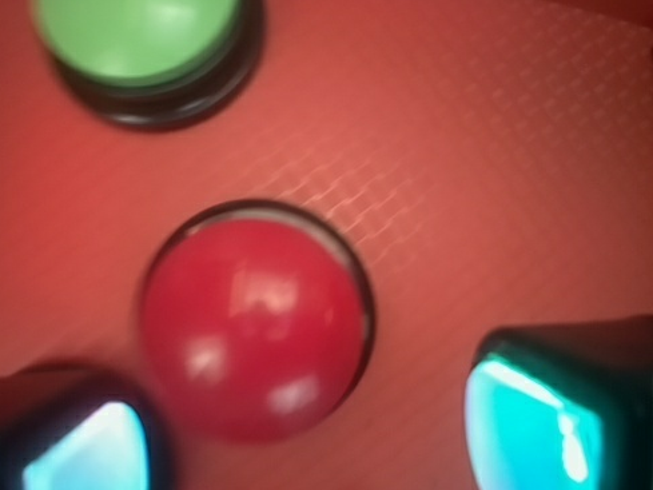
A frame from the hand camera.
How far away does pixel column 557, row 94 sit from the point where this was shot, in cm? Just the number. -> 18.4
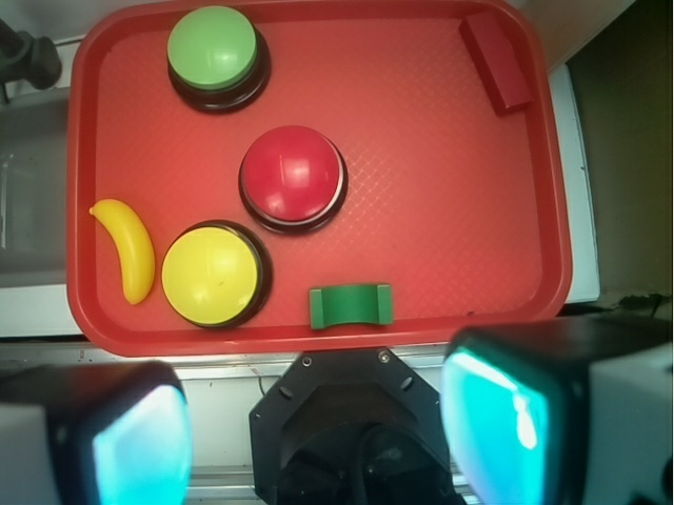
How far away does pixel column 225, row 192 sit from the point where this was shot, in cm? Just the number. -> 28.6
